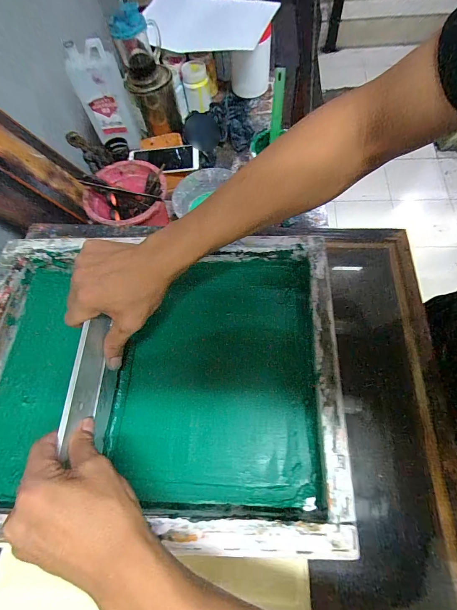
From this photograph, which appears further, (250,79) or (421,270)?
(421,270)

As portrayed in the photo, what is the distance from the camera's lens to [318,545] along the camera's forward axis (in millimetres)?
259

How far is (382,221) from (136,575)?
183.5cm

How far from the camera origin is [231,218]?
0.286 m

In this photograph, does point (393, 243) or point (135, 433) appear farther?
point (393, 243)

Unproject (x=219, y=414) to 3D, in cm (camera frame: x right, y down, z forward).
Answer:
(-1.1, 13.2, 35.5)

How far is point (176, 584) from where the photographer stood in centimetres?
18.7

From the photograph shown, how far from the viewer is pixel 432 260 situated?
144.6 cm

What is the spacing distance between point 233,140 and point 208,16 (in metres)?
0.363

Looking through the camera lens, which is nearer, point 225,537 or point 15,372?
point 225,537

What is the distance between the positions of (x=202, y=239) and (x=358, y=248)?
0.268m

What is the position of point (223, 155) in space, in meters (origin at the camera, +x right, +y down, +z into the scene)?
(-0.012, -0.371, 0.748)

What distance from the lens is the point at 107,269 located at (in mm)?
294

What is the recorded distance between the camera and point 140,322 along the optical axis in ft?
1.022

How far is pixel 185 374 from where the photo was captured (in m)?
0.380

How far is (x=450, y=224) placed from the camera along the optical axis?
4.953ft

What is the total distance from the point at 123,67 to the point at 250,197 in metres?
0.594

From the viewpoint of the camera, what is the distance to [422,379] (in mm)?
368

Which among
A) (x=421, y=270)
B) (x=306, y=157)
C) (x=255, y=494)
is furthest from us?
(x=421, y=270)

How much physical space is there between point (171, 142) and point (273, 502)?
74.8 centimetres

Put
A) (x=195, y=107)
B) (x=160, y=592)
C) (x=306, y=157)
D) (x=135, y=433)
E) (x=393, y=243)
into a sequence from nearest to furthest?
(x=160, y=592) < (x=306, y=157) < (x=135, y=433) < (x=393, y=243) < (x=195, y=107)

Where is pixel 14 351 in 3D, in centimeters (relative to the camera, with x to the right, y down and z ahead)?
(-28.4, 6.2, 39.4)

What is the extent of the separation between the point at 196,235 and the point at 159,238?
0.042 m
